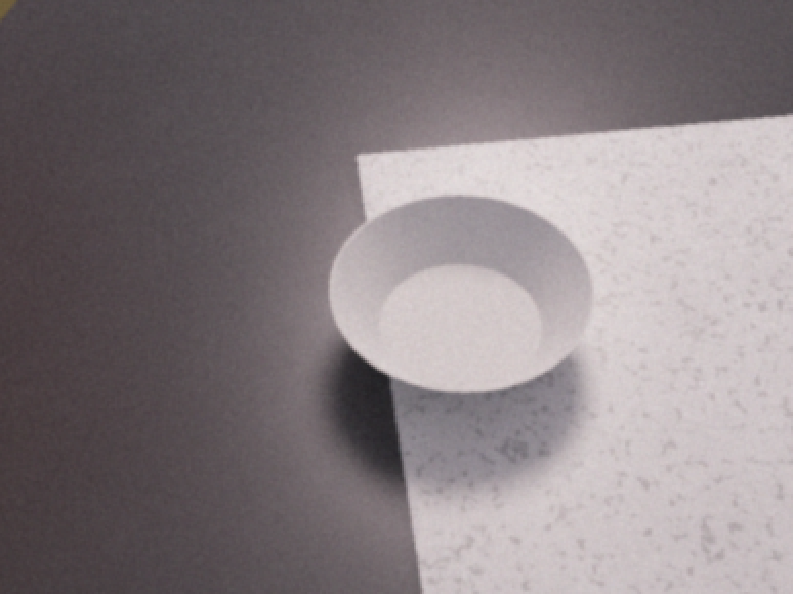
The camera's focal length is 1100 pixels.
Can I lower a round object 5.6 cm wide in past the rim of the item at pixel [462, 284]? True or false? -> true
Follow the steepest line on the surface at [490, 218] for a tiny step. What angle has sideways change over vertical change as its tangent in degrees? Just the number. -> 36
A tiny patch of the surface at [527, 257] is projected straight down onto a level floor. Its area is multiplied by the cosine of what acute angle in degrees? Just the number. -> 53
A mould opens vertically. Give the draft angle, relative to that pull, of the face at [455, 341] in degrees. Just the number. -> 90
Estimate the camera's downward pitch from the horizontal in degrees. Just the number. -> 49
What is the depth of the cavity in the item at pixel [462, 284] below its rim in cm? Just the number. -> 2.6
